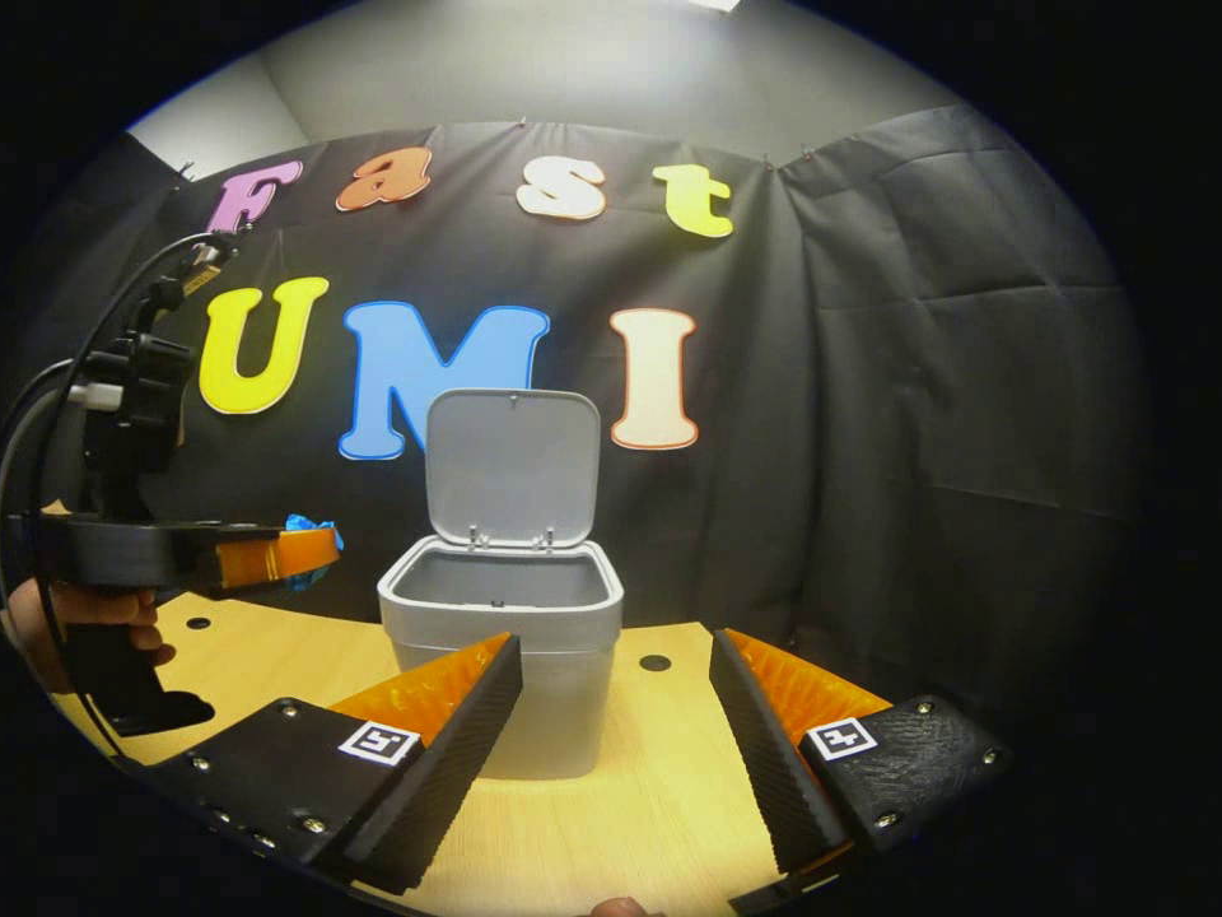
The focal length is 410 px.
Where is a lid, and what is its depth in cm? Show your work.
Location: (511, 456)
Endpoints: (426, 465), (595, 471)
Size in the image = √((595 - 426)² + (471 - 465)²) = 169 px
True size ≈ 19.8 cm
Distance = focal length · true size / size in the image = 410 · 19.8 / 169 = 48.0 cm
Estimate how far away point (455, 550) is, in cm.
43.8
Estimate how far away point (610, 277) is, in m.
0.694
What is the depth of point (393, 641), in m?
0.272
